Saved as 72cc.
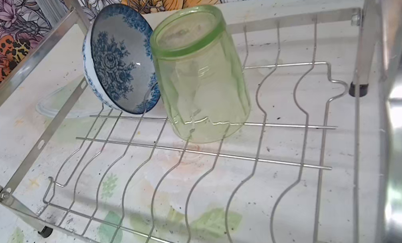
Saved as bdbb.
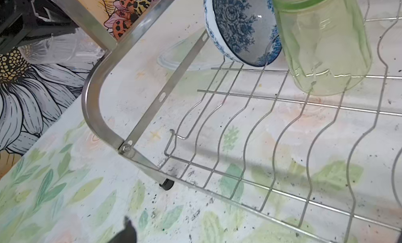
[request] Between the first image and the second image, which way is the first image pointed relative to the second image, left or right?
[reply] right
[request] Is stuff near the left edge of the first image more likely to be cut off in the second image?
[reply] no
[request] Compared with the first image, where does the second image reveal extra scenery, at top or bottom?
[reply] bottom
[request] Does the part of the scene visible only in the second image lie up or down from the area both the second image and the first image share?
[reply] down
